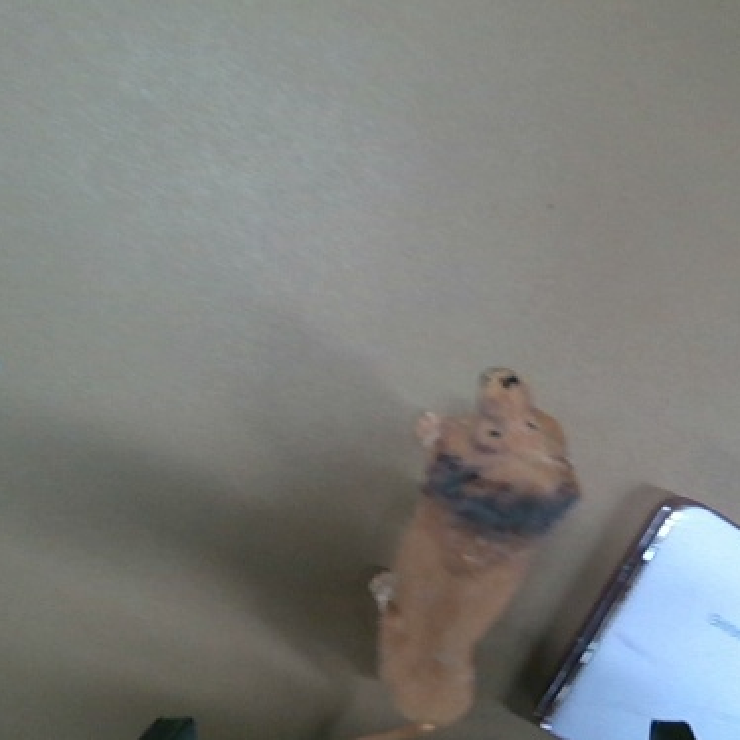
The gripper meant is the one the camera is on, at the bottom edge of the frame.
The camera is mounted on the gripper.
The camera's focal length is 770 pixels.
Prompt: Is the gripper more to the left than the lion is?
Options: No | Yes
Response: Yes

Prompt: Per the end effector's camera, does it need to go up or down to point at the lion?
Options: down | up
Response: up

